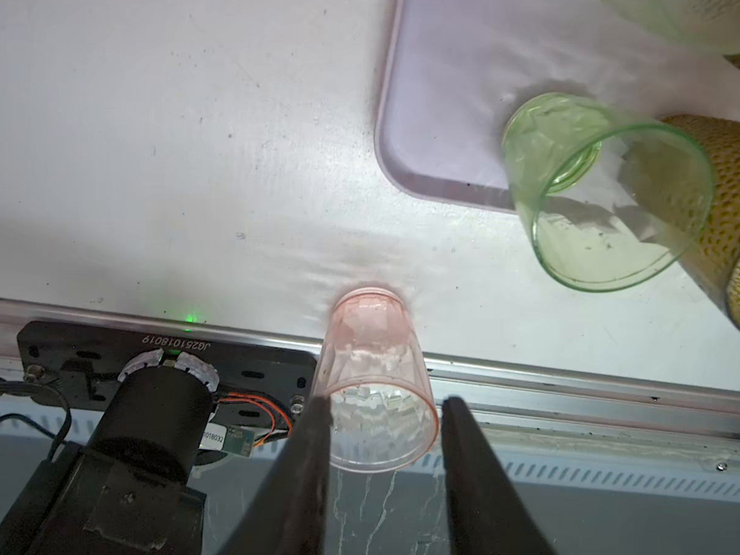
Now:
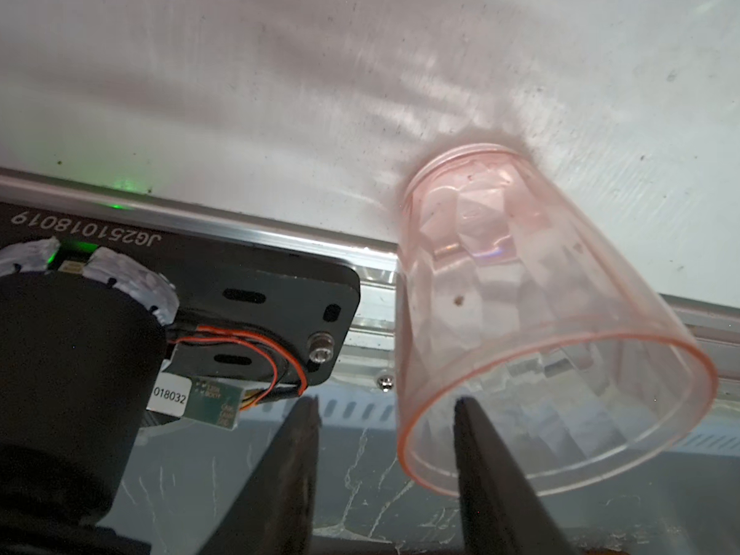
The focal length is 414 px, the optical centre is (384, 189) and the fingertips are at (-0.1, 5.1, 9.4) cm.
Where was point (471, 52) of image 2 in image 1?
[351, 251]
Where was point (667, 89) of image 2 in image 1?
[454, 255]
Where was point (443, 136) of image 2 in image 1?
[346, 286]
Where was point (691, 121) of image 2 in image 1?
[475, 268]
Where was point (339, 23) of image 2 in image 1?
[287, 245]
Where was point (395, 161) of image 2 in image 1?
[324, 299]
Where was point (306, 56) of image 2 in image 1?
[274, 259]
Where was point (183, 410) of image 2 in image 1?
[221, 446]
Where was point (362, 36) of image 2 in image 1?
[299, 249]
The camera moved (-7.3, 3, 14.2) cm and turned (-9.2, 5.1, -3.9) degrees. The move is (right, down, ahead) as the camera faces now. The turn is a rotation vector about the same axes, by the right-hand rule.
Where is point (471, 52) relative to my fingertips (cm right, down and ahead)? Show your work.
Same point in image 1: (351, 251)
Lens distortion: small
Corrected for the turn = (351, 251) rotated by (9.2, -5.1, 3.9) degrees = (312, 181)
Parallax in x = 312 - 471 = -159 px
Pixels from centre = 312 - 384 = -72 px
Depth = (focal length * move right - pixels from centre * move ahead) / parallax = (414 * (-7.3) - (-72) * 14.2) / (-159) = (-3022.2 - (-1022.4)) / (-159) = -1999.8 / (-159) = 12.6 cm
Right of the camera: about 2.7 cm
Down from the camera: about -3.9 cm
From the fingertips = (right, down, depth) - fingertips = (2.7, -3.9, 12.6) - (-0.1, 5.1, 9.4) = (2.8, -9.0, 3.2) cm
Between the fingers? no
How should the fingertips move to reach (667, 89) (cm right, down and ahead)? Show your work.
Same point in image 1: (454, 255)
Lens distortion: small
Corrected for the turn = (454, 255) rotated by (9.2, -5.1, 3.9) degrees = (414, 191)
Parallax in x = 414 - 667 = -253 px
Pixels from centre = 414 - 384 = 30 px
Depth = (focal length * move right - pixels from centre * move ahead) / parallax = (414 * (-7.3) - 30 * 14.2) / (-253) = (-3022.2 - 426) / (-253) = -3448.2 / (-253) = 13.6 cm
Right of the camera: about 9.3 cm
Down from the camera: about -3.1 cm
From the fingertips = (right, down, depth) - fingertips = (9.3, -3.1, 13.6) - (-0.1, 5.1, 9.4) = (9.4, -8.2, 4.2) cm
Between the fingers? no
